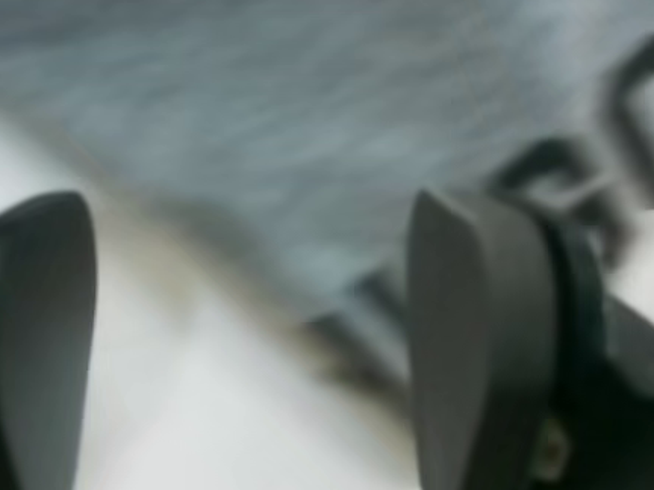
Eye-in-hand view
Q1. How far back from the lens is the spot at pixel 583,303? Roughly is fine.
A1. Along the camera's viewing axis, the spot at pixel 583,303 is 85 millimeters out.

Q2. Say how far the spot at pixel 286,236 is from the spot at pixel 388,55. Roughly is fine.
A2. From the spot at pixel 286,236 to the spot at pixel 388,55 it is 45 millimeters.

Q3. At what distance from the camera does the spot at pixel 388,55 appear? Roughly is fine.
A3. The spot at pixel 388,55 is at a depth of 177 millimeters.

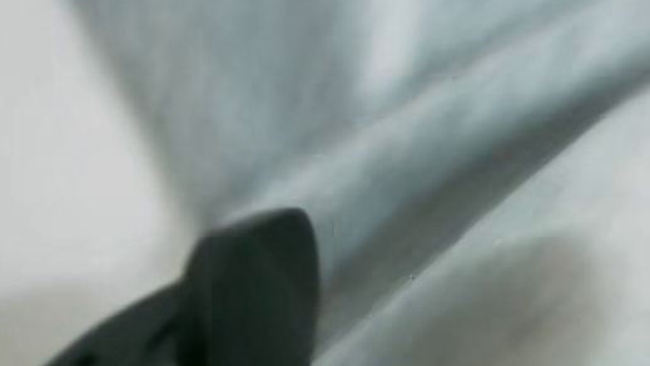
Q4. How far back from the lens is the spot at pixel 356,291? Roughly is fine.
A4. Along the camera's viewing axis, the spot at pixel 356,291 is 187 millimeters out.

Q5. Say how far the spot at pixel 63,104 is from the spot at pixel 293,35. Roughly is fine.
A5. From the spot at pixel 63,104 to the spot at pixel 293,35 it is 69 millimeters.

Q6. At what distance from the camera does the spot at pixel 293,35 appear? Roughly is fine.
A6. The spot at pixel 293,35 is at a depth of 195 millimeters.

